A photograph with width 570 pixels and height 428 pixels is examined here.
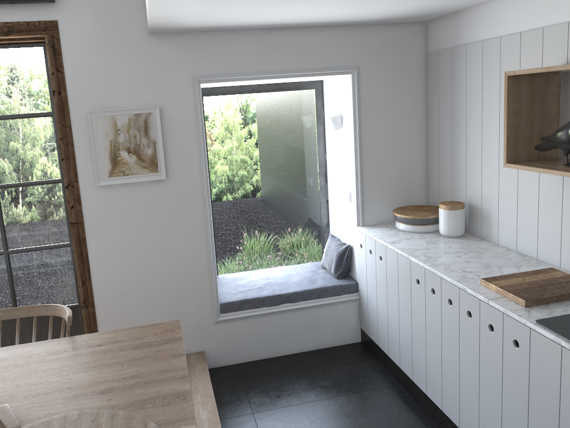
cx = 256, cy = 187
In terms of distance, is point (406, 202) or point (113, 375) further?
point (406, 202)

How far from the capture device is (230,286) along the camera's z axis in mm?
3715

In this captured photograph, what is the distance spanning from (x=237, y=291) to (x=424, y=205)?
148 centimetres

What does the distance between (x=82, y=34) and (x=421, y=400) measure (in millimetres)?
2969

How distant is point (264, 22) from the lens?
2957mm

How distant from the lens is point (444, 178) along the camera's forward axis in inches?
134

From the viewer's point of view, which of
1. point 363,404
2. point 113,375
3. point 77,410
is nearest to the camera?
point 77,410

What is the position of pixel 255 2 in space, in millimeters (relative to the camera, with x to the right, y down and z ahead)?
(-7, -887, 2360)

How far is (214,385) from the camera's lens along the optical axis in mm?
3259

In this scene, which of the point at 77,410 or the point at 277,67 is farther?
the point at 277,67

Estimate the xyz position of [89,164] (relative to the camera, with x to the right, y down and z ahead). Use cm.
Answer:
(-106, -15, 310)

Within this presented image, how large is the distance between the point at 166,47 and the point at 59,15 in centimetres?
65

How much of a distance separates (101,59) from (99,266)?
4.31 feet

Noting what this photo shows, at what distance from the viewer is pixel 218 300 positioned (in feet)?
11.2

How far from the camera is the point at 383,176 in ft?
11.6

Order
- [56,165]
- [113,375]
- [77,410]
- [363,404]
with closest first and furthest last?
[77,410] → [113,375] → [363,404] → [56,165]

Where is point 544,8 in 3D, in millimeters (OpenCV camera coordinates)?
(1418, -882, 2426)

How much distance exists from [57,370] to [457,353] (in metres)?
1.85

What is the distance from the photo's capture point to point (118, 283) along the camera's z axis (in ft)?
10.7

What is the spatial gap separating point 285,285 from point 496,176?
1.63 meters

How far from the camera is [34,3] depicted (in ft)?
9.50

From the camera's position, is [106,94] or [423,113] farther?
[423,113]

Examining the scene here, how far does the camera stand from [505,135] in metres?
2.35
